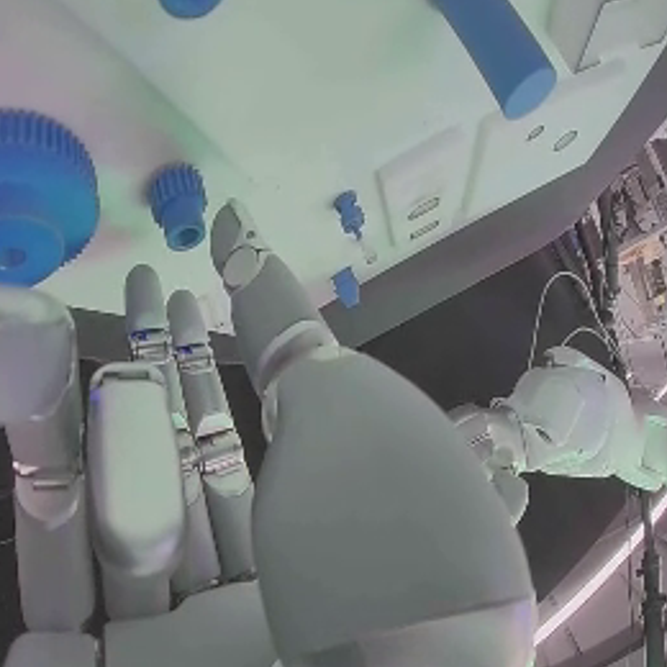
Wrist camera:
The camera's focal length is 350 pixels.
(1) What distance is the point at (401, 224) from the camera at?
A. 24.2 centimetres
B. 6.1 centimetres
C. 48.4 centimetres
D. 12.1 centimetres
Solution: A
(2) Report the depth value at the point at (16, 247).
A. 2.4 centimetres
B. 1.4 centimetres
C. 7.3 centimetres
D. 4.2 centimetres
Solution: C
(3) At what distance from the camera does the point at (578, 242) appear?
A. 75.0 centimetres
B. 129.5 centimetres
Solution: A
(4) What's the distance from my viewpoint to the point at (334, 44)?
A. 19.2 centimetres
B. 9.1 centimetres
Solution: B
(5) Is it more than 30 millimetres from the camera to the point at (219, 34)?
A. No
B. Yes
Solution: B
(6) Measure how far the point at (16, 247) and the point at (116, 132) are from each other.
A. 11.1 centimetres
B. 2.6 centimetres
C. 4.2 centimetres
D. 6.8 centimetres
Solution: C
